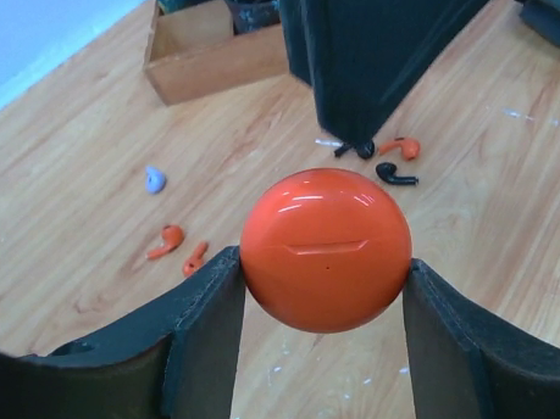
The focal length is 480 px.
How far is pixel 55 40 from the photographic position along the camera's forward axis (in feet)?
2.106

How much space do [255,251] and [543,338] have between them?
197mm

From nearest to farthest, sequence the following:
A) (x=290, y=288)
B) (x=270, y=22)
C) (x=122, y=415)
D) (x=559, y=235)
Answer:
(x=122, y=415)
(x=290, y=288)
(x=559, y=235)
(x=270, y=22)

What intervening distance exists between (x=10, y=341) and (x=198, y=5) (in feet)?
1.162

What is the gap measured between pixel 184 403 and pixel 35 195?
0.429 metres

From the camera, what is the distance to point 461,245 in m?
0.295

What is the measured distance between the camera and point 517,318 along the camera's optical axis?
0.256 m

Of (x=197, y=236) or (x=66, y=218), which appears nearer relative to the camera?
(x=197, y=236)

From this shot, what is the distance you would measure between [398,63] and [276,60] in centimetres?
37.5

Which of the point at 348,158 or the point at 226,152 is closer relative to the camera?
the point at 348,158

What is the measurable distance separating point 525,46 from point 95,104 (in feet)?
1.429

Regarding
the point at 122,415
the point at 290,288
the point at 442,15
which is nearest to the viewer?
the point at 122,415

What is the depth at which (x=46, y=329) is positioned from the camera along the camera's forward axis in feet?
1.184

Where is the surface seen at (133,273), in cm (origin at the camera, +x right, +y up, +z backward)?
(-10.8, -4.8, -36.8)

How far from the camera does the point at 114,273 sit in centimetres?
37.4

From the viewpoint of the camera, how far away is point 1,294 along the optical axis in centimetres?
39.9

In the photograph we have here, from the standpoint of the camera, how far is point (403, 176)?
0.344 meters

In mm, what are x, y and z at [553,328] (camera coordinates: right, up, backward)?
(149, -65, -246)

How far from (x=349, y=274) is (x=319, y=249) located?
11 mm

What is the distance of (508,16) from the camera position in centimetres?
41.9

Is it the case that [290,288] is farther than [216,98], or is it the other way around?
[216,98]

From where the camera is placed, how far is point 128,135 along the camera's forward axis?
0.480m

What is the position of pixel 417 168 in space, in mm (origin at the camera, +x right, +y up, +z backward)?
(102, 30, -343)
